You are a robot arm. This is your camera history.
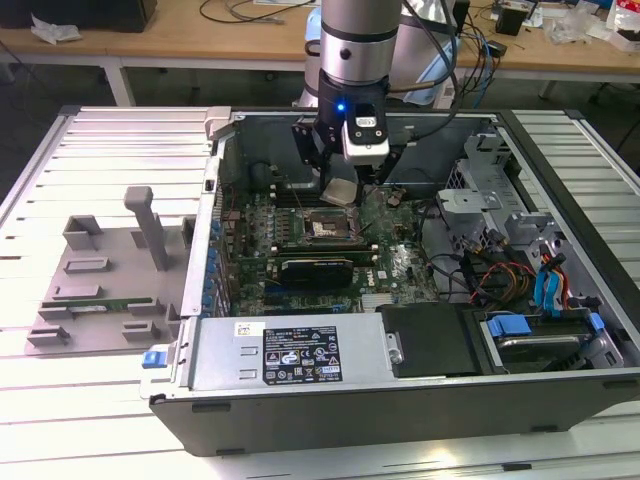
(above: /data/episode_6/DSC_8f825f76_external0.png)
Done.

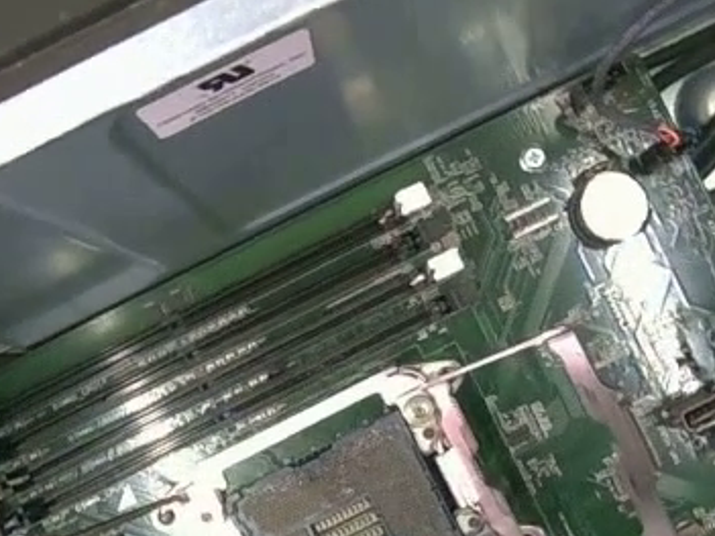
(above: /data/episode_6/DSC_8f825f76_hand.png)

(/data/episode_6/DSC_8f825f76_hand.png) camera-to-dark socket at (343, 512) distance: 23.6 cm
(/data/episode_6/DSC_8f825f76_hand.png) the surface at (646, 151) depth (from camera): 24.3 cm
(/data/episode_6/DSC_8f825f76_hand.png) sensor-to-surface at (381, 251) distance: 24.2 cm
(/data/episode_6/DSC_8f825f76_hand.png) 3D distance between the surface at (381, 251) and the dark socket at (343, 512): 7.9 cm
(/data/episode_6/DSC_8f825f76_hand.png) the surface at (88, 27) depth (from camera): 9.9 cm
